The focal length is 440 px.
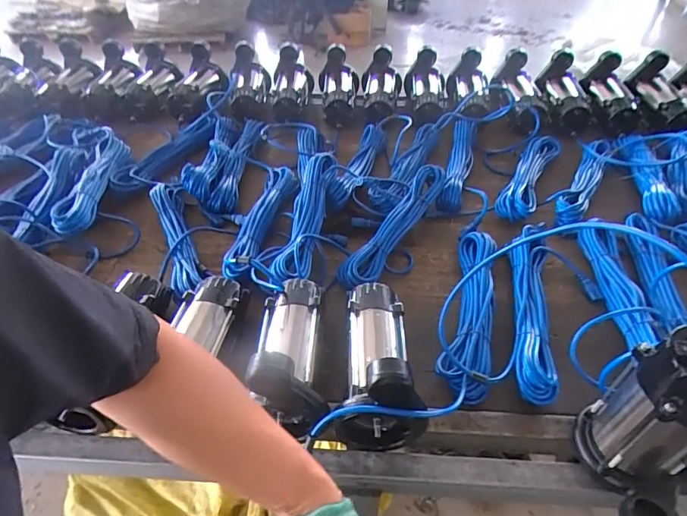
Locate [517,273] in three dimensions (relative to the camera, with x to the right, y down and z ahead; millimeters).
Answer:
(304, 27, 768)

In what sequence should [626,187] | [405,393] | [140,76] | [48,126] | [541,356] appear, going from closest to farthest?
[405,393] < [541,356] < [626,187] < [48,126] < [140,76]

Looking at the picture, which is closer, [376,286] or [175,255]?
[376,286]

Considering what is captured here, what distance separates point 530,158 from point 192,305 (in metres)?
0.80

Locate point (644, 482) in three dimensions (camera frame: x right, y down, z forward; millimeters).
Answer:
(366, 273, 536)

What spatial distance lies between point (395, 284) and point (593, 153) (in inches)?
23.48

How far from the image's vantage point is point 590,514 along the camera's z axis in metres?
1.18

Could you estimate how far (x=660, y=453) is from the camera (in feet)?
1.66

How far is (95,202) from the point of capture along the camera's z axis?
872 millimetres

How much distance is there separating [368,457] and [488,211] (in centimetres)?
58.0

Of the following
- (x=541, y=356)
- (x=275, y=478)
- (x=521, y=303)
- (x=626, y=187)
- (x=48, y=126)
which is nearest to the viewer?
(x=275, y=478)

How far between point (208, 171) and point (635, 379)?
829mm

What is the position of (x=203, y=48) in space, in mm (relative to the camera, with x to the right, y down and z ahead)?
(-402, -602, 1264)

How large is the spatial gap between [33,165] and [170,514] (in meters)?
0.94

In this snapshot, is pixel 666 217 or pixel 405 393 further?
pixel 666 217

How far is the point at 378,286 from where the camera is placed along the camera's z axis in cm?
69.4

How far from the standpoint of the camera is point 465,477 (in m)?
0.57

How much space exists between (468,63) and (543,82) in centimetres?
24.2

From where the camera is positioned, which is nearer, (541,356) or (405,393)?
(405,393)

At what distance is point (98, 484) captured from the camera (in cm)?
120.0

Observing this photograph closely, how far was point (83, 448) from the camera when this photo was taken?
1.942 feet

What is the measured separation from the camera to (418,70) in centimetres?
119.1

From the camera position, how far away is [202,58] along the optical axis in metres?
1.28
